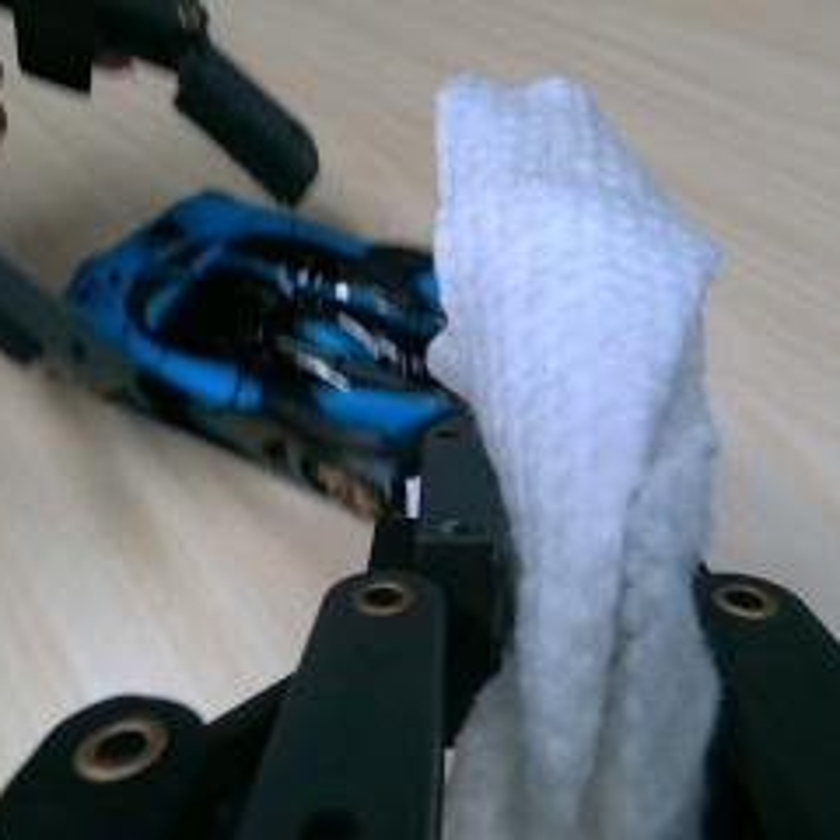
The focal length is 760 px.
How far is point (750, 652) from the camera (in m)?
0.067
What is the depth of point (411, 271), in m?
0.178
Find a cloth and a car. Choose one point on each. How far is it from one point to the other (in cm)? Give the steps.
Cloth: at (575, 264), depth: about 8.6 cm
Car: at (271, 316), depth: about 17.4 cm
Difference in the image plane: about 5.5 cm
Depth difference = 17.4 - 8.6 = 8.8 cm
Total distance = sqrt(difference in the image plane^2 + depth difference^2) = sqrt(5.5^2 + 8.8^2) = 10.4 cm
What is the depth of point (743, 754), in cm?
6.0
